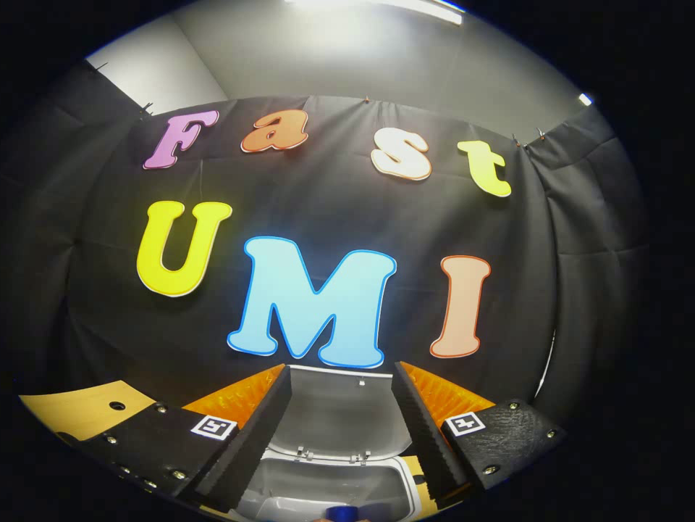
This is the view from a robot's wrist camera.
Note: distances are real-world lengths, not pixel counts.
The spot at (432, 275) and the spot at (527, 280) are 35.1 cm apart.
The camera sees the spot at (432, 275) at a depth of 52.6 cm.
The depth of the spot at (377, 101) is 67.9 cm.
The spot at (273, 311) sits 46.4 cm from the camera.
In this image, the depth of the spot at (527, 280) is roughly 54.5 cm.
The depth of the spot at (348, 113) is 64.4 cm.
